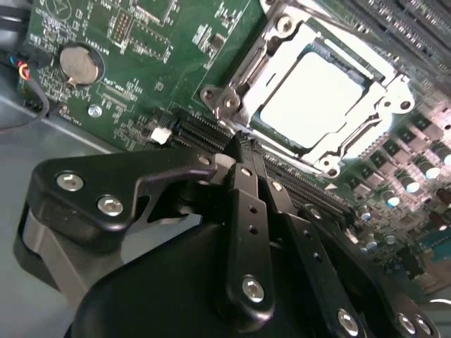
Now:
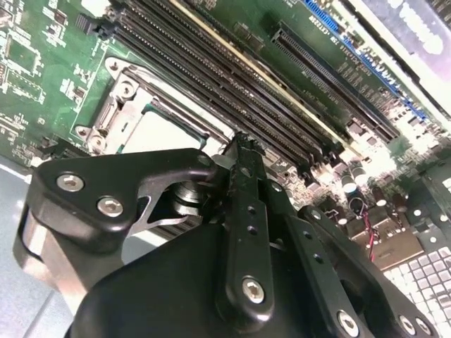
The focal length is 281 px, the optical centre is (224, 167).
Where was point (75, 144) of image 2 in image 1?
[195, 113]
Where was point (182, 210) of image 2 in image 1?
moved
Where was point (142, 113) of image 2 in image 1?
[299, 56]
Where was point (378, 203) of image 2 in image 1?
out of view
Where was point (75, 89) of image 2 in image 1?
[211, 38]
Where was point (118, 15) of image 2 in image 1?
out of view
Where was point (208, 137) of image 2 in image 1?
[372, 82]
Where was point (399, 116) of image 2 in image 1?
out of view
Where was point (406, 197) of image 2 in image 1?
out of view
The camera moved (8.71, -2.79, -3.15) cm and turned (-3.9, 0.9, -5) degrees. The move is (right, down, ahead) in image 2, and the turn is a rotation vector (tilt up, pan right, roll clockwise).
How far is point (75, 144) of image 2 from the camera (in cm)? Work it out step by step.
Same point in image 1: (195, 113)
Lens distortion: small
With the camera's turn undone = (195, 113) rotated by (3.9, -0.9, 5) degrees = (196, 90)
Parallax in x = 196 - 75 = 121 px
Pixels from centre = 196 - 224 = -28 px
Depth = (focal length * move right - pixels from centre * move ahead) / parallax = (281 * 8.71 - (-28) * (-3.15)) / 121 = (2447.51 - 88.2) / 121 = 2359.31 / 121 = 19.5 cm
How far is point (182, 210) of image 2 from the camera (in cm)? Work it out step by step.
Same point in image 1: it moved, so can't triangulate
Estimated depth: about 10.9 cm
